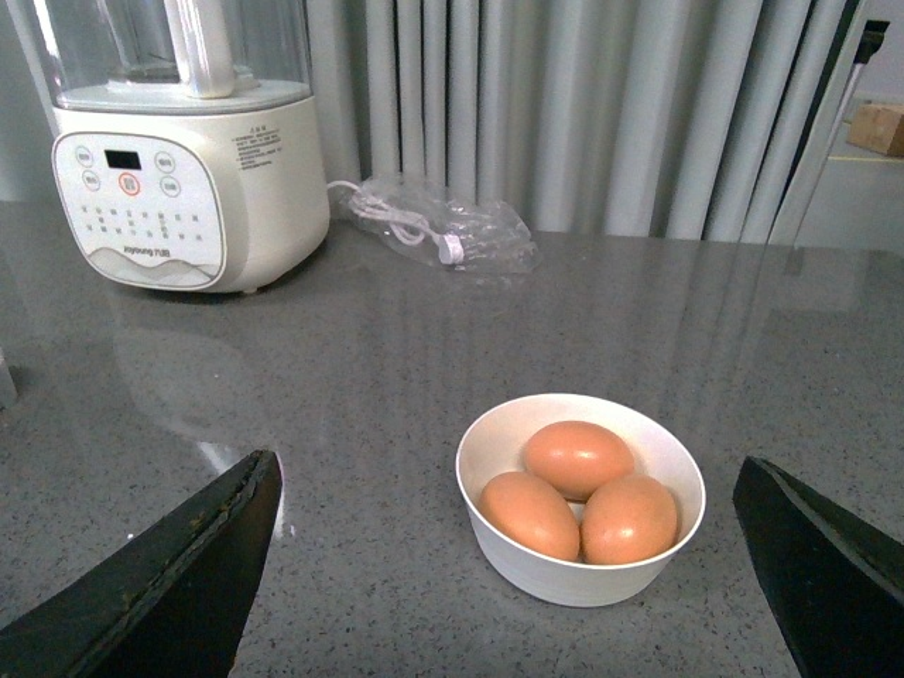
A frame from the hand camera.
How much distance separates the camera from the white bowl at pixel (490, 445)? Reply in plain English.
The depth is 30.4 cm.
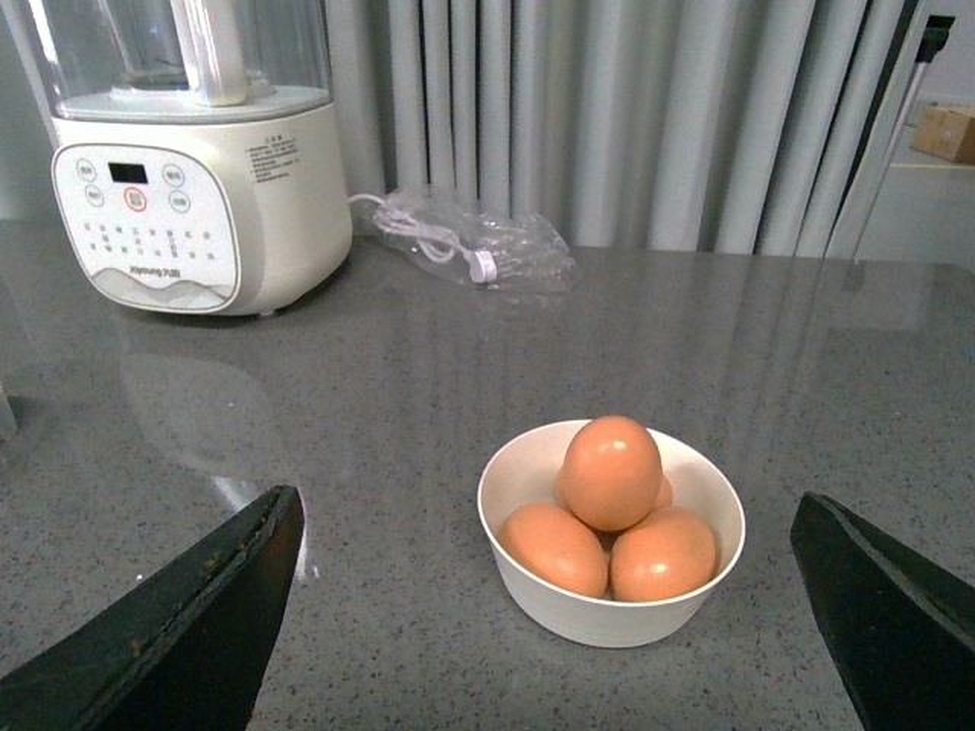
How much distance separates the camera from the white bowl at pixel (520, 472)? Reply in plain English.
The depth is 30.4 cm.
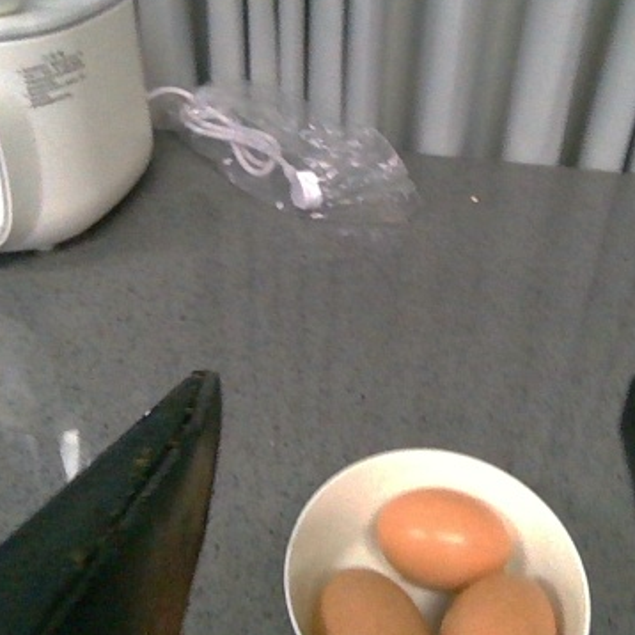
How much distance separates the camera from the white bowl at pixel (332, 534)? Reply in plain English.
The depth is 30.2 cm.
